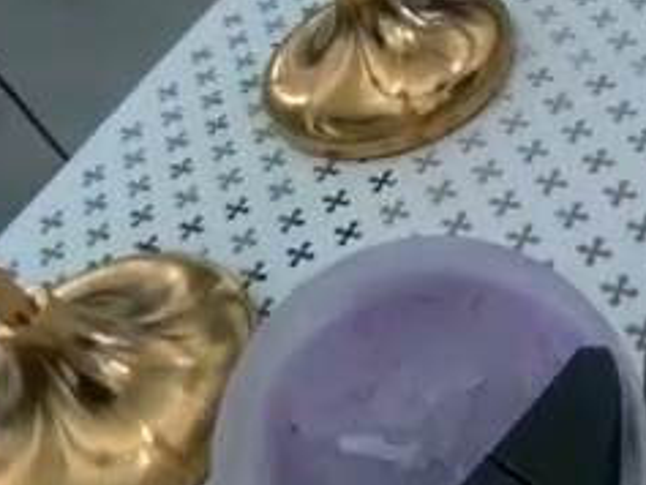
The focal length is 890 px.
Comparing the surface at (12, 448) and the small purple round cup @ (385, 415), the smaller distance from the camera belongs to the small purple round cup @ (385, 415).
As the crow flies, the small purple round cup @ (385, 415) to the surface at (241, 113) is 144 mm.
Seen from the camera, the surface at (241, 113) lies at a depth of 245 mm.
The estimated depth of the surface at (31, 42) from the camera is 2475 mm.
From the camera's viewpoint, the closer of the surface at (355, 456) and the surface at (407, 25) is the surface at (355, 456).
